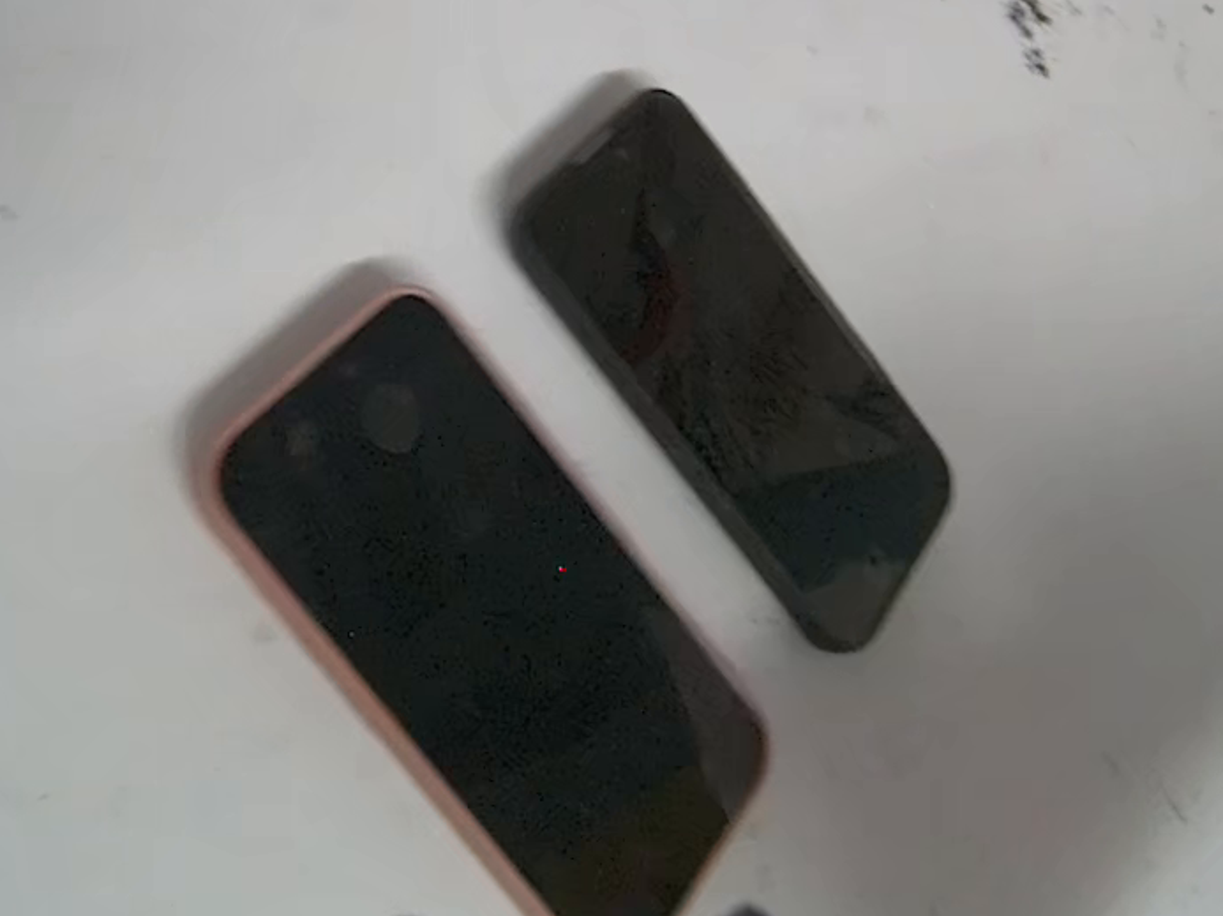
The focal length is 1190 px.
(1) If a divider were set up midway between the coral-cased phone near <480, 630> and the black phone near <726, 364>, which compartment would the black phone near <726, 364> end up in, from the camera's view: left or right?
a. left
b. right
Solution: b. right
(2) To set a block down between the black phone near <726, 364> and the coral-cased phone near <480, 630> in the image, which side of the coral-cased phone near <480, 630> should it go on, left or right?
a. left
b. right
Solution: b. right
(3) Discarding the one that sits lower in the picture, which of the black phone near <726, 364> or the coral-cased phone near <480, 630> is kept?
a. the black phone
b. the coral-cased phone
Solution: a. the black phone
